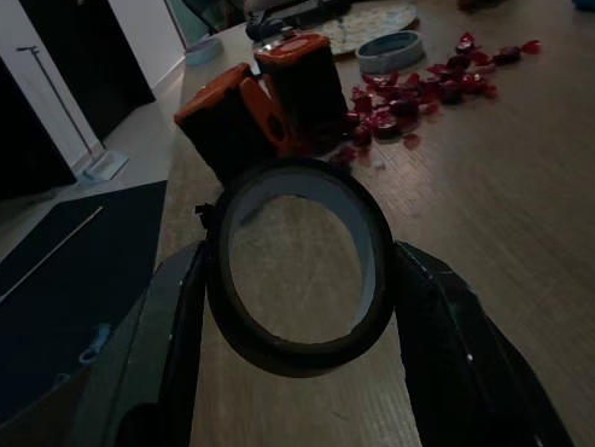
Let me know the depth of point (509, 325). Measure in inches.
~9.3 inches
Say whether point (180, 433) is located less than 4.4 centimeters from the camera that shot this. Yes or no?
No
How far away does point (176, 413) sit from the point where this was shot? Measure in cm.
~7.1 centimeters
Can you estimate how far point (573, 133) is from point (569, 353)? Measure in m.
~0.194 meters
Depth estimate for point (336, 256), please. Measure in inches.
~12.5 inches
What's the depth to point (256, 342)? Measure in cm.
~9.9 centimeters
